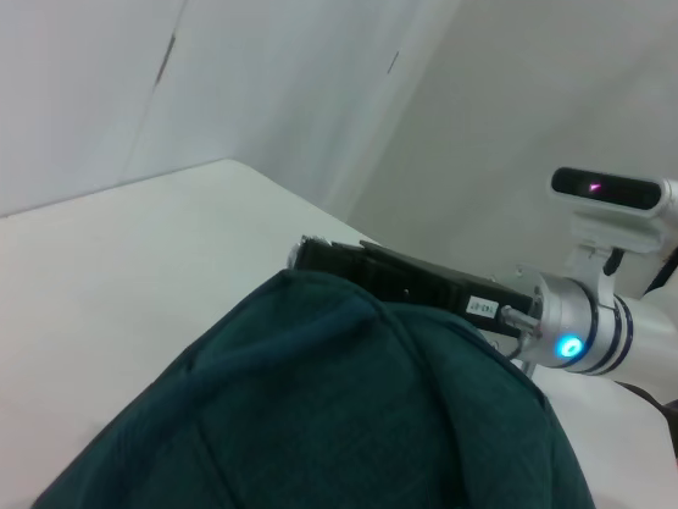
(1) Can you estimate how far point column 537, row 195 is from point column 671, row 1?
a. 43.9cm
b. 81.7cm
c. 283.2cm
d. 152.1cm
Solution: a
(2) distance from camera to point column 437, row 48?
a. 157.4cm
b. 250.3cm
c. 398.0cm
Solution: a
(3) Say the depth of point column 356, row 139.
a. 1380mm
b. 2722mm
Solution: a
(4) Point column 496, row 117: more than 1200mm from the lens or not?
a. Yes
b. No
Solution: a
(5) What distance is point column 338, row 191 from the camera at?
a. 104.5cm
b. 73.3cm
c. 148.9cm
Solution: c
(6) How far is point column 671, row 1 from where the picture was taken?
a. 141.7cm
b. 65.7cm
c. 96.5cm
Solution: a
